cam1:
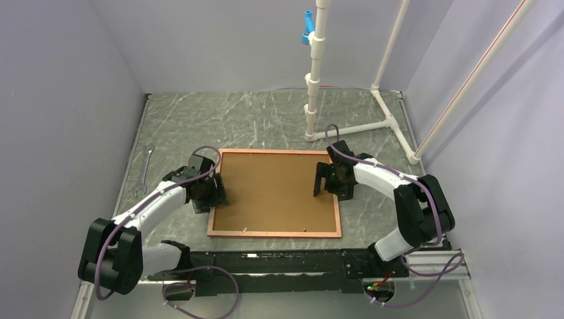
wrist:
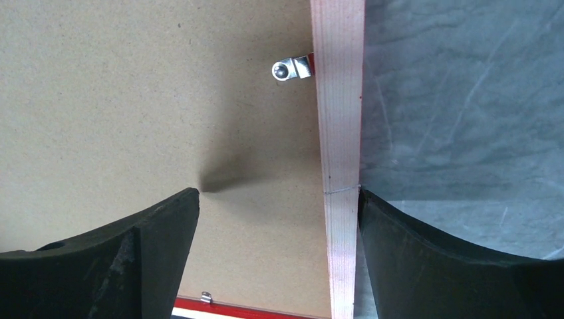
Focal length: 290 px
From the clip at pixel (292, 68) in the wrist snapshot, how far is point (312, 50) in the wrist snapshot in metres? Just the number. 0.010
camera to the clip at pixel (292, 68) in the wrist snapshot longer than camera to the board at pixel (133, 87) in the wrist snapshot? no
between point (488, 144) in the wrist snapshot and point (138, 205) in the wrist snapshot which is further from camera point (138, 205) in the wrist snapshot
